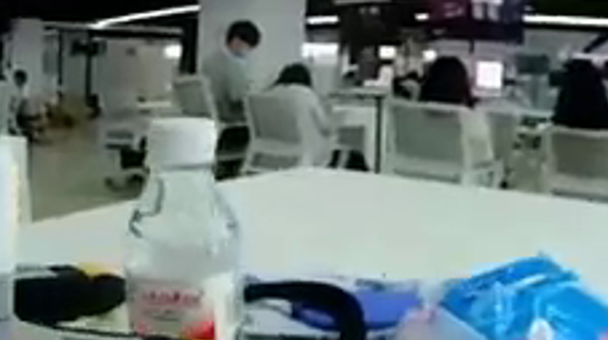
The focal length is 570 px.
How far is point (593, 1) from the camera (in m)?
5.292
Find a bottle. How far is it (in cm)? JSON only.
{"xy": [183, 231], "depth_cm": 24.0}
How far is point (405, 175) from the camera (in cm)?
303.6
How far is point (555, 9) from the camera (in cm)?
539.3
